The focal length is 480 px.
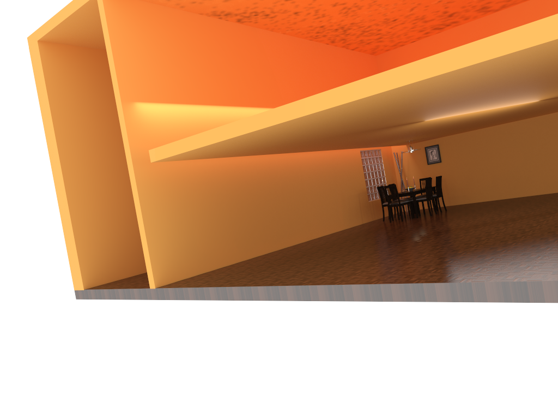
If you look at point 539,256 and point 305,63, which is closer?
point 539,256

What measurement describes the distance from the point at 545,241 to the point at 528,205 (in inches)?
170

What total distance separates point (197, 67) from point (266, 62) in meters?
1.81

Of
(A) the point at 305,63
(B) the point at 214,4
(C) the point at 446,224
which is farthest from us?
(A) the point at 305,63

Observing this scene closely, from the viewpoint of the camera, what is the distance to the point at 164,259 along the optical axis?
6.97 m

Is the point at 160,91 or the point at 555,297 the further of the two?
the point at 160,91

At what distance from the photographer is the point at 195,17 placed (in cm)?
800

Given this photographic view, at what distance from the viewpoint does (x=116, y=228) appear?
8.69 metres

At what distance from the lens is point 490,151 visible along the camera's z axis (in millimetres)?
11316

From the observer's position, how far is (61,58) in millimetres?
8270

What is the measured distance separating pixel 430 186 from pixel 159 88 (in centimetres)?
615

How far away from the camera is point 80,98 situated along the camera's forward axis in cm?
846

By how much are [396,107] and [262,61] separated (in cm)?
447

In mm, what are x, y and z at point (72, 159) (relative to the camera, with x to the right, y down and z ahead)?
(-3513, -847, 8209)

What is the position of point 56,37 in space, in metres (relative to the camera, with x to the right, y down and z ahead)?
(-3.69, -2.84, 8.00)

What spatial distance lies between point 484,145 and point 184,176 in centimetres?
749

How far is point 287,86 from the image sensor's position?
971cm

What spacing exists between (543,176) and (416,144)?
304 centimetres

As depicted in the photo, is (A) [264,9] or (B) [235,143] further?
(A) [264,9]

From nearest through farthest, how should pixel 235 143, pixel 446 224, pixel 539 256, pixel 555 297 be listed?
pixel 555 297, pixel 539 256, pixel 235 143, pixel 446 224

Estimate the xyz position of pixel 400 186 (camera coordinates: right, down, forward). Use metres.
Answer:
(3.15, -0.59, 12.51)

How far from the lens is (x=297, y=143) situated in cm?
730

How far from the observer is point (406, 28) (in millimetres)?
10850
